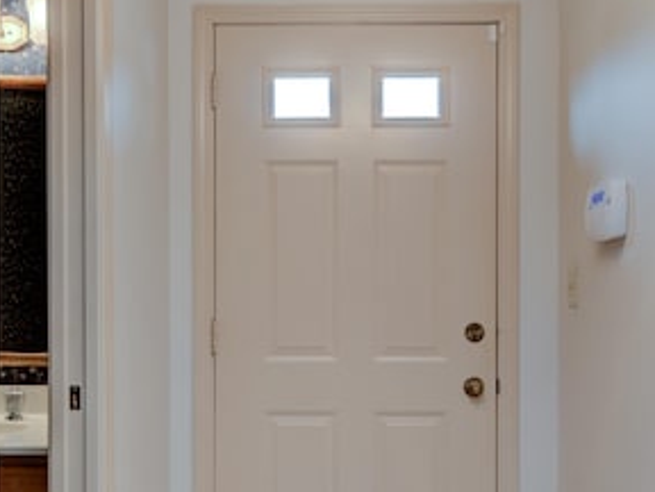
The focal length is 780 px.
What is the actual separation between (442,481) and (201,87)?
159cm

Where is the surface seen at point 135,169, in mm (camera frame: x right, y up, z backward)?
(-558, 218, -2318)

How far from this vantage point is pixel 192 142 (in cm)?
275

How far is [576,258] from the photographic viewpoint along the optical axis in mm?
2424

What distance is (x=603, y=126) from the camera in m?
2.17

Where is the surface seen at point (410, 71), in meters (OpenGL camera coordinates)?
(0.29, 0.60, -2.75)

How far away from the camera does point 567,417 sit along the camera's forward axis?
2505 mm

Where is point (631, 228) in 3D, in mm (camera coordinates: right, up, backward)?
(747, 40, -1909)

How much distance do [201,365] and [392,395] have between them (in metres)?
0.67

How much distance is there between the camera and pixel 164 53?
2.72 m

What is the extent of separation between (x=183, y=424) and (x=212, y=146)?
965mm

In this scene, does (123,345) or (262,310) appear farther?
(262,310)

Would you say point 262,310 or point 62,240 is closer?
point 62,240

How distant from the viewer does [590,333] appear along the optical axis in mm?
2261

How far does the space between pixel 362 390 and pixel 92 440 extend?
101 centimetres

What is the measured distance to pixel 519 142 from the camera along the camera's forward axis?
270 cm

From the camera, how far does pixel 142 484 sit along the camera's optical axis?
2312mm

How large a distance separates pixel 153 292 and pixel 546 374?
1.35 m

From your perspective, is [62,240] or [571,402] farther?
[571,402]

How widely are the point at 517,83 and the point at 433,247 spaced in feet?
2.07

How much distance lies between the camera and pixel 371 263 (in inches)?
107
